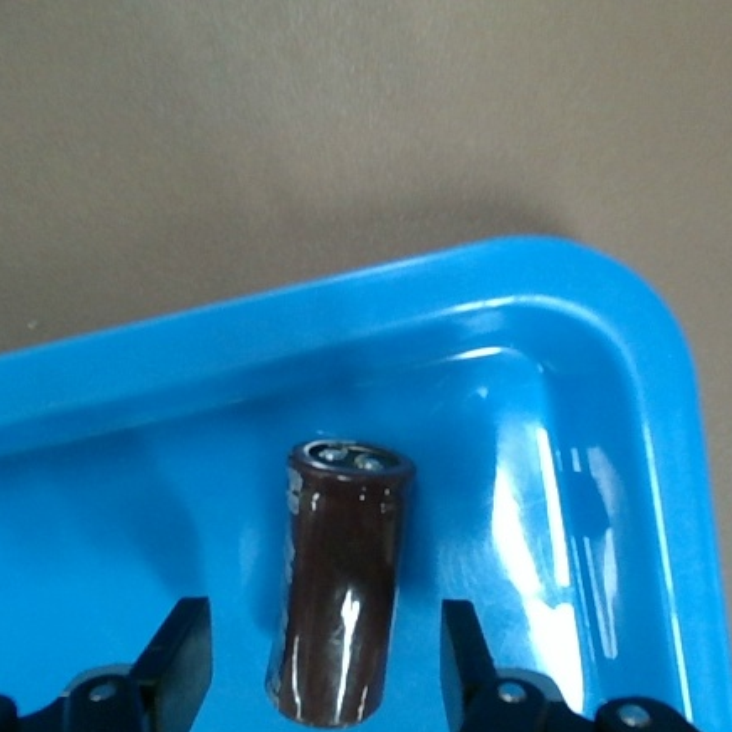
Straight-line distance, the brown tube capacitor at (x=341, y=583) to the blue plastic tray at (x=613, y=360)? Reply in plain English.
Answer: About 7.3 cm, straight-line.
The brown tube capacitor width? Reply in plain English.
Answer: roughly 2.4 cm
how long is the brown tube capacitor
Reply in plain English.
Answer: I make the brown tube capacitor about 6.5 cm.
